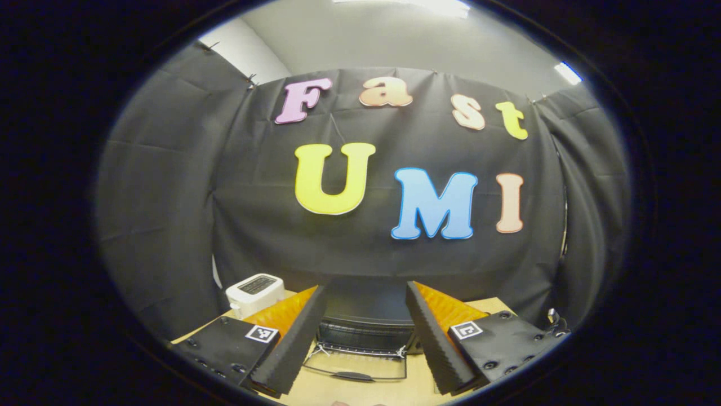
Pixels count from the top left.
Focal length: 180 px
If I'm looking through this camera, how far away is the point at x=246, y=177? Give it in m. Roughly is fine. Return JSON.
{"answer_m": 0.77}
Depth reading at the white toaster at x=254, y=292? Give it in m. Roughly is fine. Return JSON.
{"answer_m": 0.46}
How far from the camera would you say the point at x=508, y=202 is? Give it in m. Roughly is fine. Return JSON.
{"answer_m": 0.63}
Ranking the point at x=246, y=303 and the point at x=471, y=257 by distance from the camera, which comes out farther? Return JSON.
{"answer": "point at x=471, y=257"}
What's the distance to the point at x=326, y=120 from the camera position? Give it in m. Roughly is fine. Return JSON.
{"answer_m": 0.73}
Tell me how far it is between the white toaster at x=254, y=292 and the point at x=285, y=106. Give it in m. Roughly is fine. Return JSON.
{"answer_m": 0.99}
